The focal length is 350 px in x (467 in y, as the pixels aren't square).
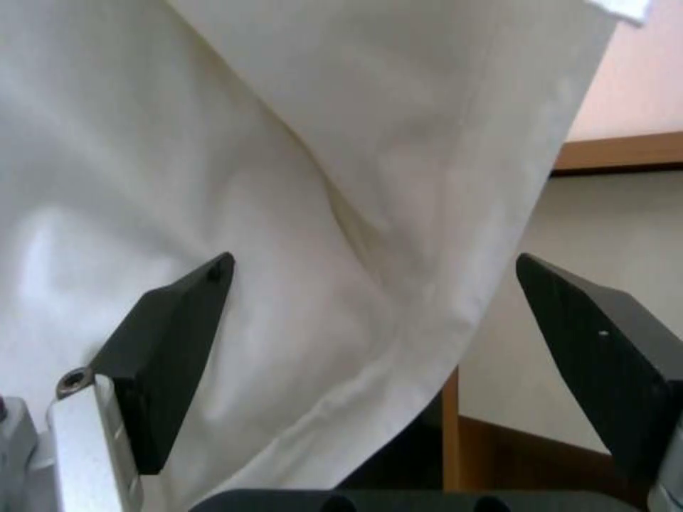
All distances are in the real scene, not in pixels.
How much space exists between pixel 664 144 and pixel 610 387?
0.162m

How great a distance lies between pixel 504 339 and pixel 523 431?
0.057 meters

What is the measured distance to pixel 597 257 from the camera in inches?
8.62

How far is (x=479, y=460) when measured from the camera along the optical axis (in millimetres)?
330

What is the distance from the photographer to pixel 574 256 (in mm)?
225

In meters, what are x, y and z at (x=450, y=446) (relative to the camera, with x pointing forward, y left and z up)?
(0.296, -0.092, -0.123)

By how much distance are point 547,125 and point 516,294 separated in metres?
0.151

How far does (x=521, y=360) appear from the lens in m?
0.255

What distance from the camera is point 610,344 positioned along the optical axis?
0.084 m

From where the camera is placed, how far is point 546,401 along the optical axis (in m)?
0.251

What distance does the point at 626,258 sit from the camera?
211 mm

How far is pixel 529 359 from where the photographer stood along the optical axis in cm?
25.2

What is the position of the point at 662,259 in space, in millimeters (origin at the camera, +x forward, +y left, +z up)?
(203, -187, -2)

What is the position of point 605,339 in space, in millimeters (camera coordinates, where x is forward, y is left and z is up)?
(86, -65, -16)

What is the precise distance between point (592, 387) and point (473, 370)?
19.5cm

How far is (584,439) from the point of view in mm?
244

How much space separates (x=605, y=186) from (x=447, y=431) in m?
0.183
